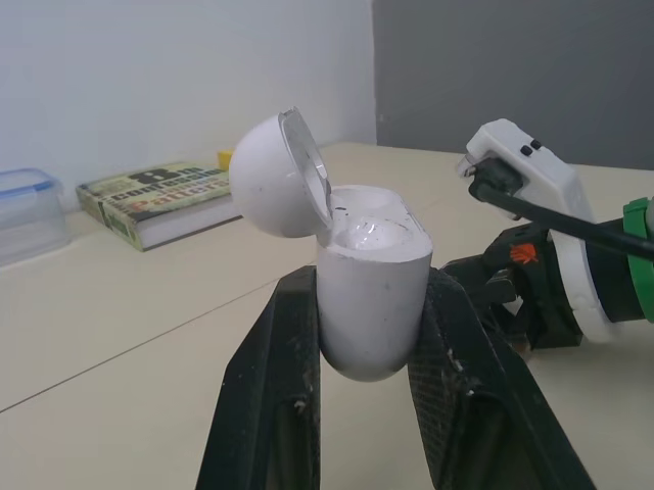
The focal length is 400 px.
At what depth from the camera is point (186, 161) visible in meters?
0.621

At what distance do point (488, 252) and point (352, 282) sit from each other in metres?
0.150

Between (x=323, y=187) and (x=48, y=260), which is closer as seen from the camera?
(x=323, y=187)

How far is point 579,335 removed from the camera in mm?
185

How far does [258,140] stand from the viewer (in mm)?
65

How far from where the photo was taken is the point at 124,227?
42.0 centimetres

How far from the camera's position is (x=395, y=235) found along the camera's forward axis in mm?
70

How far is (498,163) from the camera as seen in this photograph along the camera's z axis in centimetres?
17.0

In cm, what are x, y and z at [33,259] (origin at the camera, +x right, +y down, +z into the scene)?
(-30.1, 1.5, 40.5)

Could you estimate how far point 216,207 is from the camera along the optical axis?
1.468 feet

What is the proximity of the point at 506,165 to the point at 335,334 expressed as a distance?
0.430 ft

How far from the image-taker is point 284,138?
2.55 inches

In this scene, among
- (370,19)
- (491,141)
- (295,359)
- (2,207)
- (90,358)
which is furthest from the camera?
(370,19)

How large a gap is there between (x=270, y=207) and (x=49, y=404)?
0.742 ft

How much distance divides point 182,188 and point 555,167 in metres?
0.416

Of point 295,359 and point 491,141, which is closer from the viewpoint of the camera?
point 295,359

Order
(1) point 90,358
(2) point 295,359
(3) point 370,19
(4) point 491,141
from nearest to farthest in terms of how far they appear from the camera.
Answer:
(2) point 295,359 < (4) point 491,141 < (1) point 90,358 < (3) point 370,19

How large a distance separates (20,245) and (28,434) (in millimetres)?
274

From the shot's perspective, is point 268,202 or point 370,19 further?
point 370,19

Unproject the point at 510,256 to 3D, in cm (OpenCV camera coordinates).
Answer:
(8.5, 0.6, 18.7)

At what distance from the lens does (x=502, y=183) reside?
0.168 m

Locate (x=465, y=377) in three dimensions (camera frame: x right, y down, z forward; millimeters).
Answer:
(20, 20, 59)

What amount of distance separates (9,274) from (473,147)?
1.399ft
